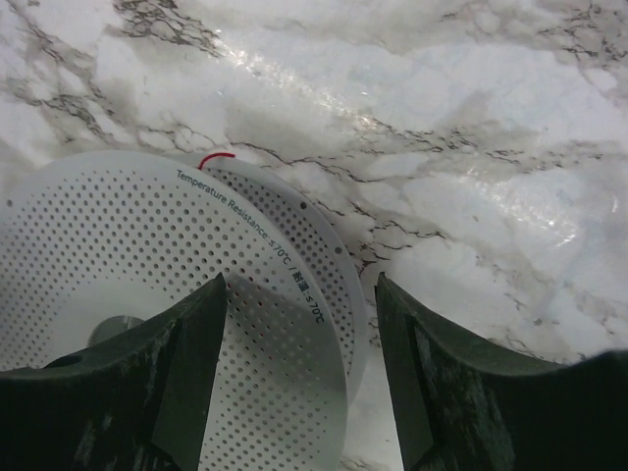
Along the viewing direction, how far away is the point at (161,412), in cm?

Looks like 8.4 centimeters.

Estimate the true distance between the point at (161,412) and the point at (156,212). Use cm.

That's roughly 9.1 centimeters.

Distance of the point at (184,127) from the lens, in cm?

About 21.7 centimeters from the camera.

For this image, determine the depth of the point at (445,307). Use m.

That's 0.199 meters.

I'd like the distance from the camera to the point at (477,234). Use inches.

The camera is 7.4 inches from the point at (477,234).

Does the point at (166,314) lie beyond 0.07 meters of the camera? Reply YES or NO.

YES.

